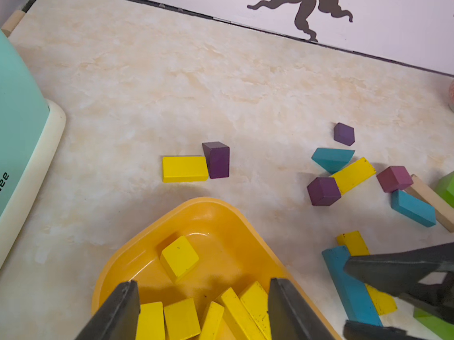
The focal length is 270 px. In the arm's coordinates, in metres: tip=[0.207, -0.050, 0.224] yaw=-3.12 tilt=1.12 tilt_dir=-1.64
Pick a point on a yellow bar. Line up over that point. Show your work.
Yellow bar: pixel (352, 174)
Where the gripper would land: (164, 333)
Offset right in the picture: about 0.275 m
Offset up in the picture: about 0.196 m
Picture right, in the arm's axes = (cos(yaw), sin(yaw)) = (cos(-3.12), sin(-3.12)) = (-1.000, -0.022)
Picture up, in the arm's axes = (-sin(yaw), cos(yaw)) = (0.022, -1.000)
Move = offset right * picture right + offset up * picture up = 0.275 * (-1.000, -0.022) + 0.196 * (0.022, -1.000) = (-0.271, -0.202) m
Target = tip + move = (0.207, -0.050) + (-0.271, -0.202) = (-0.064, -0.252) m
Length of the move = sqrt((-0.271)^2 + (-0.202)^2) = 0.338 m
Lined up before moving (within 0.02 m)? 0.338 >= 0.02, so no
